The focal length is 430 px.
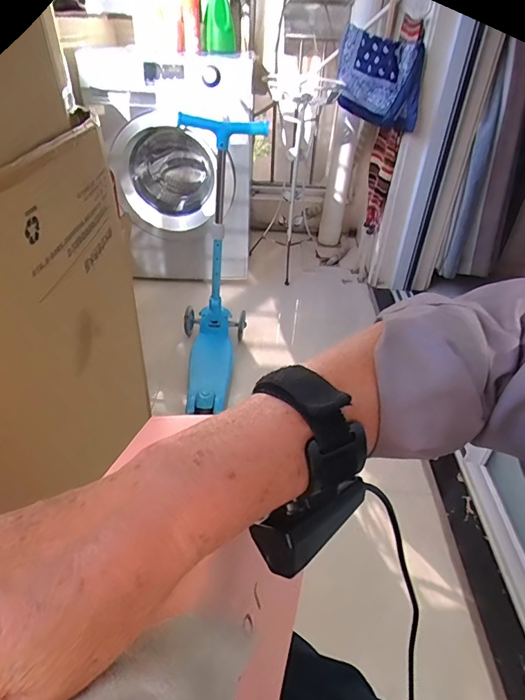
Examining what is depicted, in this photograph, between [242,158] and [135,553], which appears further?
[242,158]

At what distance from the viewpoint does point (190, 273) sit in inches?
71.99

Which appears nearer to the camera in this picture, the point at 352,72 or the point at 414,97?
the point at 414,97

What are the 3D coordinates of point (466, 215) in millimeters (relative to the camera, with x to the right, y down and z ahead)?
(715, -473, 1522)

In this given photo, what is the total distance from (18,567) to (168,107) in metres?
1.582

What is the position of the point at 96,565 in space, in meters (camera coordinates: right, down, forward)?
(-0.062, 0.081, 0.163)

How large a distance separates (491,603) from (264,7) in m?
2.179

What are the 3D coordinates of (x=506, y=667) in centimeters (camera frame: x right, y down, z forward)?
(44.3, 57.6, 78.9)

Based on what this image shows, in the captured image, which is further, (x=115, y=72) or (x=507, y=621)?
(x=115, y=72)

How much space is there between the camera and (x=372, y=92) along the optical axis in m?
1.515

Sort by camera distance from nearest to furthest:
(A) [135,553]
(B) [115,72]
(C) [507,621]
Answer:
(A) [135,553] → (C) [507,621] → (B) [115,72]

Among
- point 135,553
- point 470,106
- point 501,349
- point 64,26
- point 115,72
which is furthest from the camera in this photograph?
point 64,26

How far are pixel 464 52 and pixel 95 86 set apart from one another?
1.154 meters

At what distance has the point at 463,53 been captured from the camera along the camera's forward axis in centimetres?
125.8

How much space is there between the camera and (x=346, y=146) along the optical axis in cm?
185.2

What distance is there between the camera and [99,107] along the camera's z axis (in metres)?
1.471

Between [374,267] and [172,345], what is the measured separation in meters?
0.957

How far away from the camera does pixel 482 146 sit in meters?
1.348

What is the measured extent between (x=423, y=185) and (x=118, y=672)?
158.3 centimetres

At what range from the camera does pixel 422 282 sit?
5.758 feet

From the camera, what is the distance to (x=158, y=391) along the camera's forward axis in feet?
6.936

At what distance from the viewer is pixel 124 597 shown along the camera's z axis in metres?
0.163

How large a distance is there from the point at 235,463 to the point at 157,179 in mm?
2033
